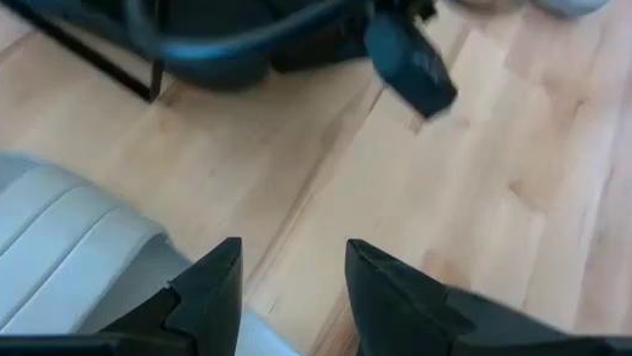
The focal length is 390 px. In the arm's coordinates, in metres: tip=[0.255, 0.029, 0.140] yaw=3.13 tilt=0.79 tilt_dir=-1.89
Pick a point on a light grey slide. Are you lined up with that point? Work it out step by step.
Light grey slide: at (27, 255)
Spot straight below the gripper: (207, 306)
Offset right in the image ~ -0.090 m
Offset up in the image ~ 0.014 m
Image right, in the arm's axes = (cos(yaw), sin(yaw)) = (cos(3.13), sin(3.13)) = (-1.000, 0.012)
Image up, in the arm's axes = (-sin(yaw), cos(yaw)) = (-0.012, -1.000)
Move = offset right * image right + offset up * image up = -0.090 * (-1.000, 0.012) + 0.014 * (-0.012, -1.000) = (0.090, -0.015) m
New position = tip + move = (0.255, 0.029) + (0.090, -0.015) = (0.345, 0.014) m
Distance to move = sqrt(0.090**2 + (-0.015)**2) = 0.091 m
Lined up (within 0.02 m)? 0.091 >= 0.02, so no
